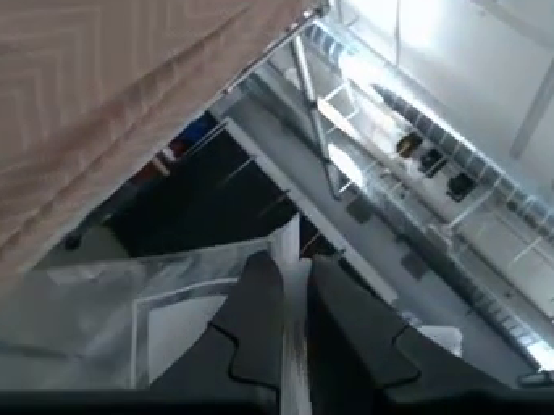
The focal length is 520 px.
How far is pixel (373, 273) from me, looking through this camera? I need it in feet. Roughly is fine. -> 16
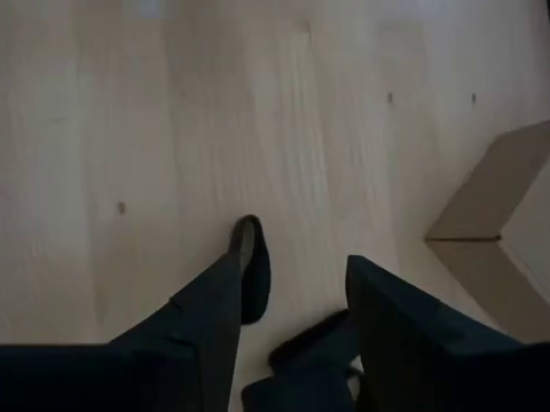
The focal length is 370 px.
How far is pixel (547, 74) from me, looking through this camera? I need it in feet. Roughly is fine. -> 1
